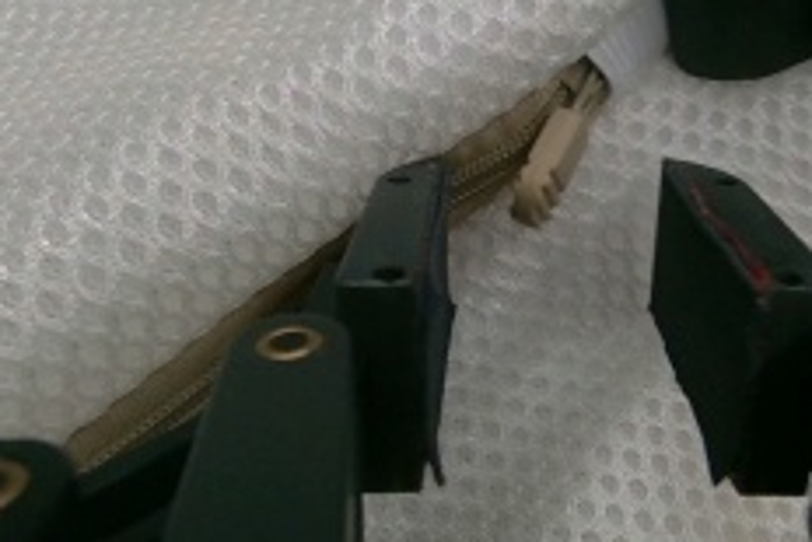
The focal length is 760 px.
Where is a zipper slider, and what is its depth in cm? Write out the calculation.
Position in the image: (544, 176)
Edge pixels: (521, 222), (596, 72)
Span in pixels = sqrt((596 - 521)^2 + (222 - 72)^2) = 168 px
Actual span ≈ 2.5 cm
Distance = focal length * actual span / span in pixels = 760 * 2.5 / 168 = 11.3 cm
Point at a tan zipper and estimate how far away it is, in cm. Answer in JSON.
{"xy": [152, 410], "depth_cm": 9.0}
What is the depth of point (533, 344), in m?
0.11
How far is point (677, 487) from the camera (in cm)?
11.0
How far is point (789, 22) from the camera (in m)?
0.11
